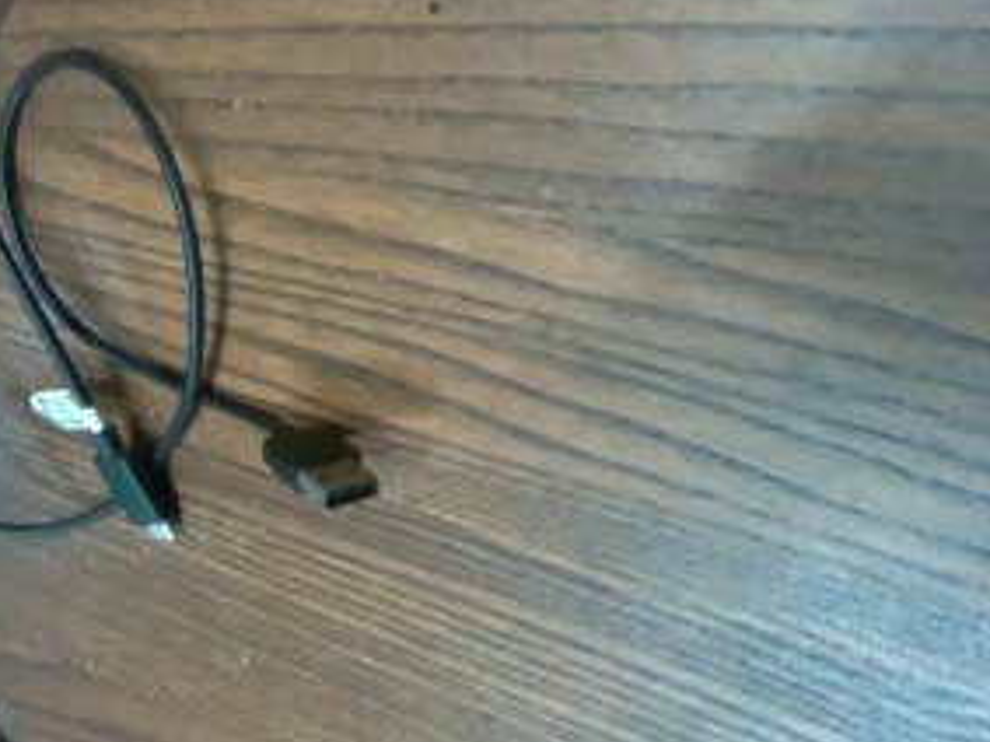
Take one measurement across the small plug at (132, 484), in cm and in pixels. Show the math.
True span ≈ 2.7 cm
Endpoints: (95, 447), (174, 526)
Span in pixels = √((174 - 95)² + (526 - 447)²) = 112 px
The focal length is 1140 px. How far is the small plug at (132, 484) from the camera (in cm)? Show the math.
Depth = focal length × true span / span in pixels = 1140 × 2.7 / 112 = 27.5 cm
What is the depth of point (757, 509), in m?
0.21
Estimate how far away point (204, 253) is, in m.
0.25
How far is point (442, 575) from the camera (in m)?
0.25
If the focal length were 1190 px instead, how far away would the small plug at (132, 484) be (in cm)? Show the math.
Depth = focal length × true span / span in pixels = 1190 × 2.7 / 112 = 28.7 cm
